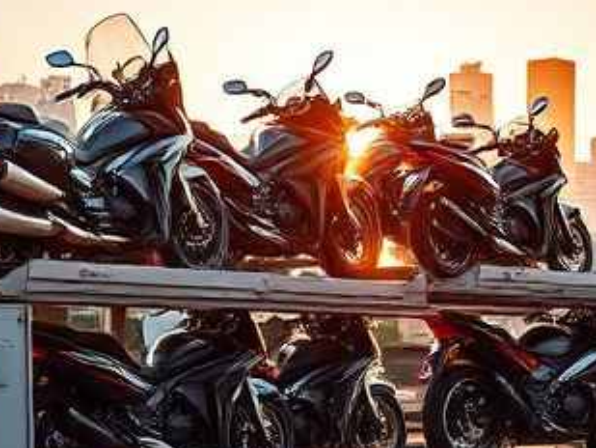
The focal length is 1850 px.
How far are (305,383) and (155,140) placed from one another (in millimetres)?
2286

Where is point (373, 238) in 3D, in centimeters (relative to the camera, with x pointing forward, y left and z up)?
(1375, -56, -11)

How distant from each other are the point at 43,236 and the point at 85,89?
1.57 m

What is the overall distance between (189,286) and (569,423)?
4.65m

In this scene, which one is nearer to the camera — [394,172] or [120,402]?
[120,402]

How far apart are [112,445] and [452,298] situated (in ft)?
10.1

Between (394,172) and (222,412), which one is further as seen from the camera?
(394,172)

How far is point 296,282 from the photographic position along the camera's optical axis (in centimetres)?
1164

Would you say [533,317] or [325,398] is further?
[533,317]

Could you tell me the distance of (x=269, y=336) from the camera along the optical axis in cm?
1465

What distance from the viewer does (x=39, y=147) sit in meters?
11.0

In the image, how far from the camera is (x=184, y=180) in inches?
477

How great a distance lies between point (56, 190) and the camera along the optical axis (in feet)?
36.1

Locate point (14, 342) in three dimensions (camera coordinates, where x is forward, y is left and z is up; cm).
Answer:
(926, 142, -60)

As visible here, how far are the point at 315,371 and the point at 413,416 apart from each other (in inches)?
569

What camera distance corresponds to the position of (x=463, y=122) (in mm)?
15373

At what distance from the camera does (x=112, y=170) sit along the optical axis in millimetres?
11724

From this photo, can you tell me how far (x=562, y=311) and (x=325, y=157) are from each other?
9.52 feet

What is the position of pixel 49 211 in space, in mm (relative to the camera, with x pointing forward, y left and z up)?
(11054, 1489, 75)

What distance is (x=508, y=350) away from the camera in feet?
46.9

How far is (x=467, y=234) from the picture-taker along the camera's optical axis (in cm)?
1411
